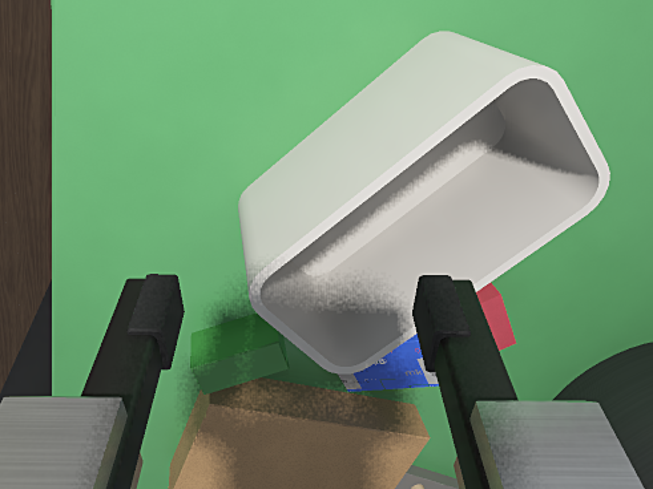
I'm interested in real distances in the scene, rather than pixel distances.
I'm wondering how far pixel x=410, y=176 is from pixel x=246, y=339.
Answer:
138 mm.
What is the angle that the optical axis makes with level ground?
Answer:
56 degrees.
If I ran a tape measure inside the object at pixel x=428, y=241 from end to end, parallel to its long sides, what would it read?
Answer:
145 mm.
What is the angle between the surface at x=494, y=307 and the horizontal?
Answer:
0 degrees.
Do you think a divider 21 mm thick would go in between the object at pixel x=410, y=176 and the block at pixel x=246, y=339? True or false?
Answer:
True.
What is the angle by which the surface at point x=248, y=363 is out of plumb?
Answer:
90 degrees.
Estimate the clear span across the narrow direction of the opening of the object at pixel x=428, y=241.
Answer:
71 mm.
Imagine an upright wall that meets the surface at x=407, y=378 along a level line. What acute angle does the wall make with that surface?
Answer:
66 degrees.
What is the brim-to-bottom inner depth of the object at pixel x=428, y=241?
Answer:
78 mm.
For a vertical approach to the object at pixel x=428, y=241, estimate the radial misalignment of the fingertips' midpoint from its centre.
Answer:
77 mm.
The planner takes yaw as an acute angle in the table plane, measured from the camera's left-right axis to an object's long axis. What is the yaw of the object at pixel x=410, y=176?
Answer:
38 degrees.
